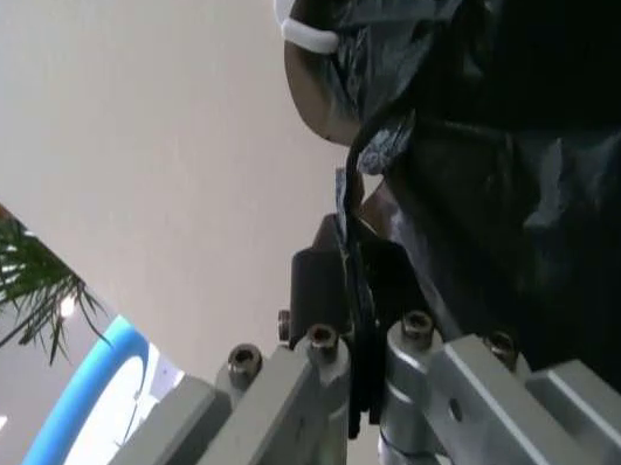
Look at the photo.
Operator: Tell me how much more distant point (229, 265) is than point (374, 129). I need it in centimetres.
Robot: 22.6 cm
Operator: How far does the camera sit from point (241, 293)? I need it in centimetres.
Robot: 37.8 cm
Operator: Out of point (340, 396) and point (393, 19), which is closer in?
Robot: point (340, 396)
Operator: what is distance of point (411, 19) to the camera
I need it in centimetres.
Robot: 13.2 cm
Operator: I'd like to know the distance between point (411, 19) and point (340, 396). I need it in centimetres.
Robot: 9.8 cm
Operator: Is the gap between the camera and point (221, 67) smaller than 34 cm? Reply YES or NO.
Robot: YES
